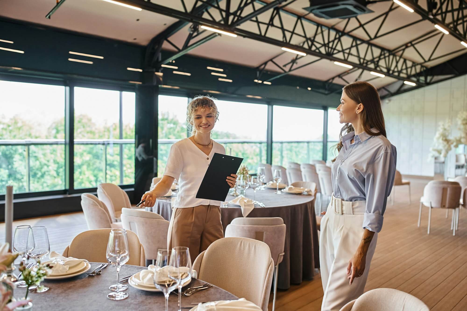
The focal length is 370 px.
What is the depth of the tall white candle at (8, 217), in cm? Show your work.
Edges: (10, 185), (9, 250)
Actual size ≈ 24.7 cm
Size in the image = √((10 - 9)² + (250 - 185)²) = 65 px
Distance from the camera = focal length × actual size / size in the image = 370 × 24.7 / 65 = 140.6 cm
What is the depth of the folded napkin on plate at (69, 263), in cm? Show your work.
Edges: (49, 255), (85, 265)
Actual size ≈ 19.7 cm
Size in the image = √((85 - 49)² + (265 - 255)²) = 37 px
Distance from the camera = focal length × actual size / size in the image = 370 × 19.7 / 37 = 197.0 cm
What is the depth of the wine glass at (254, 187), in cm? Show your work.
Edges: (254, 176), (254, 201)
Actual size ≈ 30.6 cm
Size in the image = 201 - 176 = 25 px
Distance from the camera = focal length × actual size / size in the image = 370 × 30.6 / 25 = 452.9 cm
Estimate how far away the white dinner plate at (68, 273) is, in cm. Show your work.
Edges: (44, 279), (89, 262)
Actual size ≈ 23.4 cm
Size in the image = √((89 - 44)² + (279 - 262)²) = 48 px
Distance from the camera = focal length × actual size / size in the image = 370 × 23.4 / 48 = 180.4 cm
